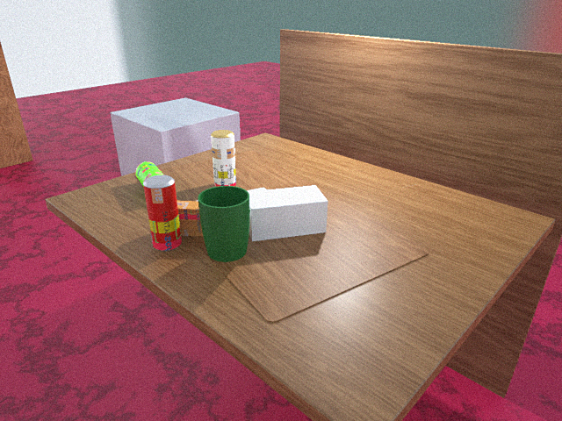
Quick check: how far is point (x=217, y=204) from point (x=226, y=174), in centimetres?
23.6 centimeters
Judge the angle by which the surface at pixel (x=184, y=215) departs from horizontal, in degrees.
90 degrees
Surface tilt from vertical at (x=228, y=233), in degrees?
4 degrees
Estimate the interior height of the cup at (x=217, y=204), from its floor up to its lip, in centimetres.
11.0 centimeters
